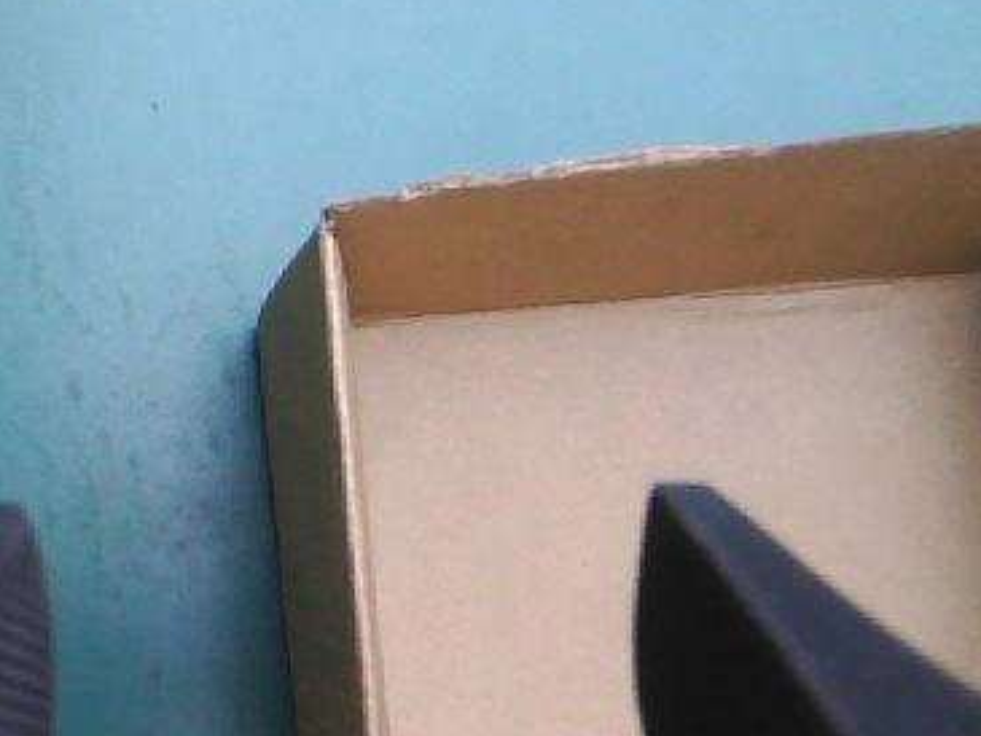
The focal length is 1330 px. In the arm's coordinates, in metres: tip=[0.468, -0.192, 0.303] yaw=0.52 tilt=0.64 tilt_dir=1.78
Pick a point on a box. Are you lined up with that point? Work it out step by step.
Box: pixel (834, 334)
Where the gripper would land if it went straight down: (145, 588)
Offset right in the image ≈ 0.191 m
Offset up in the image ≈ 0.064 m
Image right, in the arm's axes = (cos(yaw), sin(yaw)) = (cos(0.52), sin(0.52)) = (0.868, 0.497)
Image up, in the arm's axes = (-sin(yaw), cos(yaw)) = (-0.497, 0.868)
Move = offset right × image right + offset up × image up = 0.191 × (0.868, 0.497) + 0.064 × (-0.497, 0.868) = (0.134, 0.150) m
New position = tip + move = (0.468, -0.192) + (0.134, 0.150) = (0.602, -0.042) m
Distance to move = √(0.134² + 0.150²) = 0.201 m
Lined up (within 0.02 m)? 0.201 ≥ 0.02, so no
